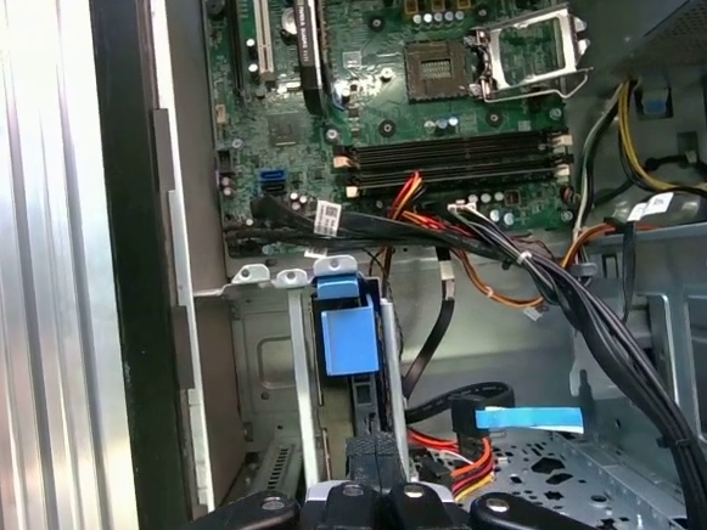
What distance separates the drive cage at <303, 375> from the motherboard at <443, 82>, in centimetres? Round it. 24
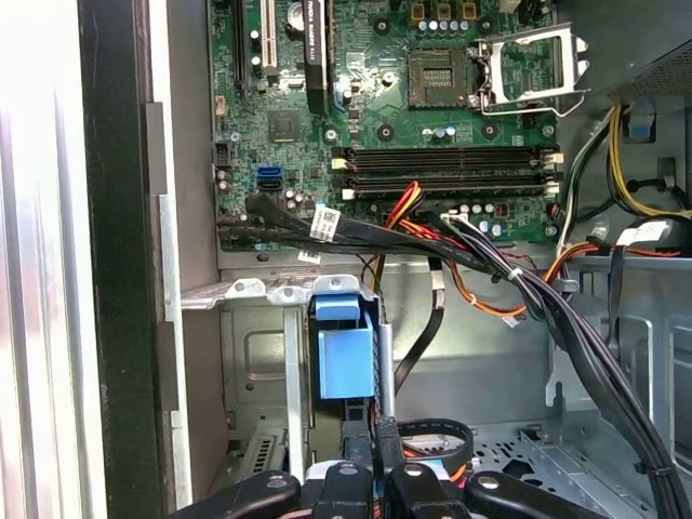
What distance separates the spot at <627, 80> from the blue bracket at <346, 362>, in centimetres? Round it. 24
